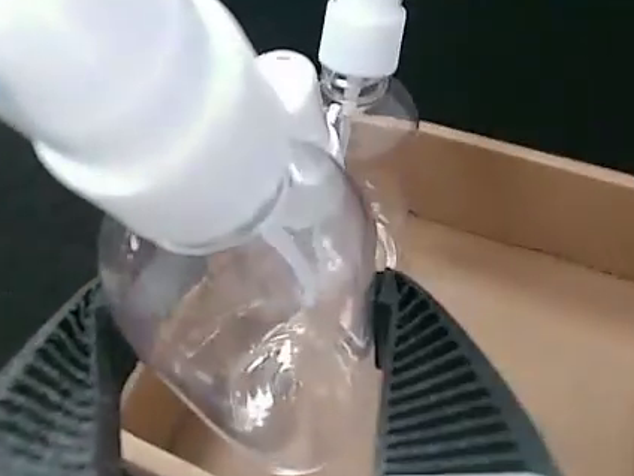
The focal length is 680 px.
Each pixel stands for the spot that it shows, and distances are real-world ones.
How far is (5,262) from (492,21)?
272mm

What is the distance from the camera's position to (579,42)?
13.79 inches

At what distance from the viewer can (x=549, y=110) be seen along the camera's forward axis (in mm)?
327

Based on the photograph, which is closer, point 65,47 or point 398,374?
point 65,47

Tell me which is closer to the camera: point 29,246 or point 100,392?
point 100,392

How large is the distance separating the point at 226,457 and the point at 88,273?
10.0 cm

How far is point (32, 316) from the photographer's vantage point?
277 mm

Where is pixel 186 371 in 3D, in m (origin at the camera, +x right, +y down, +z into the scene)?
(-0.021, 0.022, 0.110)

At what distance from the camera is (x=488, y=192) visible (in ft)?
0.895

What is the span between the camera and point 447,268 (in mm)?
282

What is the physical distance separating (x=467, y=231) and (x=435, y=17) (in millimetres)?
139

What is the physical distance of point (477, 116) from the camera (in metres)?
0.327

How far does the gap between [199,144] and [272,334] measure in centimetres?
4.5

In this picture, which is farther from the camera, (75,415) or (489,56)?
(489,56)

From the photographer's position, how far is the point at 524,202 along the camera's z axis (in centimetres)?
26.9

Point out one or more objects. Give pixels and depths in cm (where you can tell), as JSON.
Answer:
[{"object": "clear bottle", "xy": [248, 351]}, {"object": "cardboard box", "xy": [546, 291], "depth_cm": 27.5}]

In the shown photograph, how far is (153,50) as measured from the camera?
0.202 ft

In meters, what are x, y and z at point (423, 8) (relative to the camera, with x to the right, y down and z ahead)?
(0.059, -0.126, 0.371)
